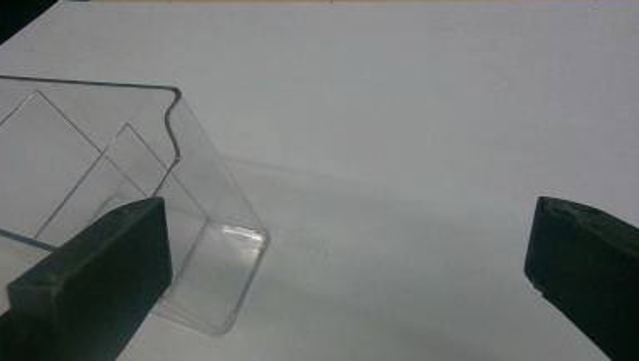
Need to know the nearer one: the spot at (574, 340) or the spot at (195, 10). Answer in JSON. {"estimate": "spot at (574, 340)"}
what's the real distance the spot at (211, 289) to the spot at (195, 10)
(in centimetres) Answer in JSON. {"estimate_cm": 31.4}
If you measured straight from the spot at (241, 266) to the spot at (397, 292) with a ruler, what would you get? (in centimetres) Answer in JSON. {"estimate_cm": 8.2}
